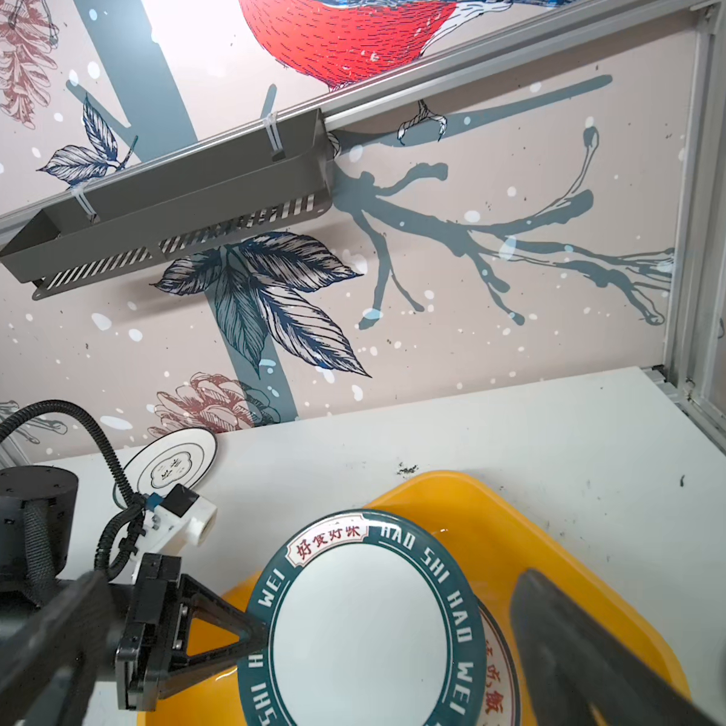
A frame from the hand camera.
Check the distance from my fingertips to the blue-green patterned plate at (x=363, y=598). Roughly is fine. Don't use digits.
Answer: Twenty-six centimetres
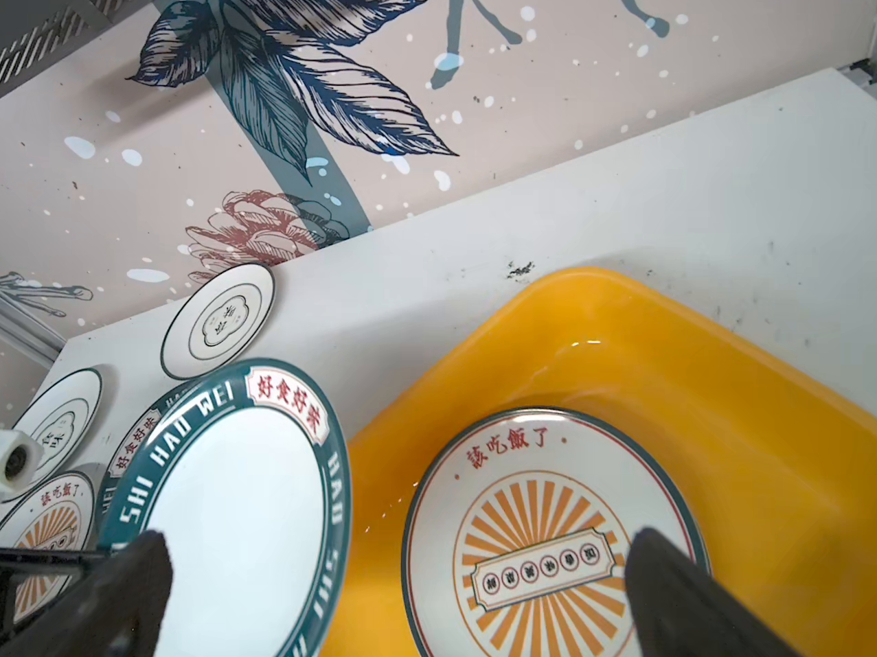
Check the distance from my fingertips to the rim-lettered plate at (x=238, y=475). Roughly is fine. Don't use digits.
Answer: Twenty centimetres
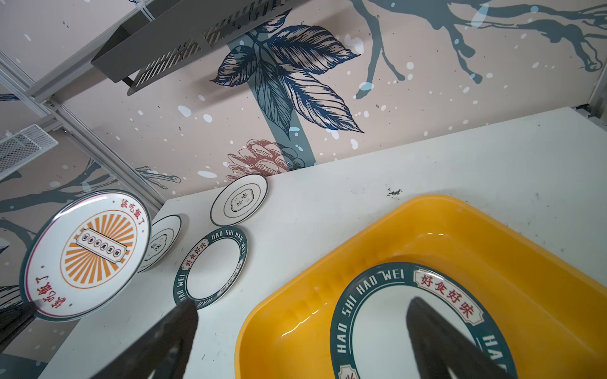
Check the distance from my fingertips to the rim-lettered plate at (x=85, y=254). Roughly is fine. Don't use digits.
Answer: Forty centimetres
